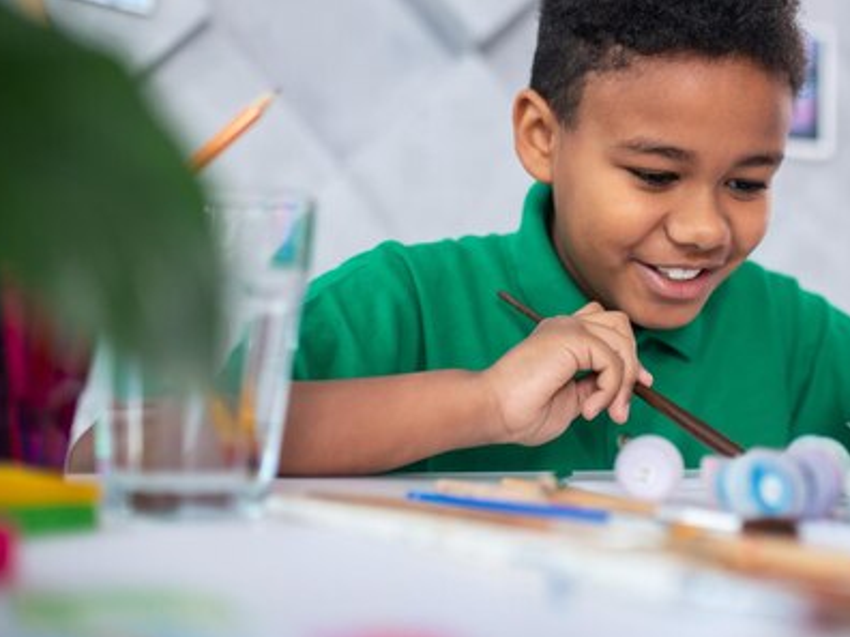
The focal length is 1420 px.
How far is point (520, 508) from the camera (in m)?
0.464
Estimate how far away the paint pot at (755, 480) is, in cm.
48.9
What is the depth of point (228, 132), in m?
0.527
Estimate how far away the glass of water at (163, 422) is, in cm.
45.9
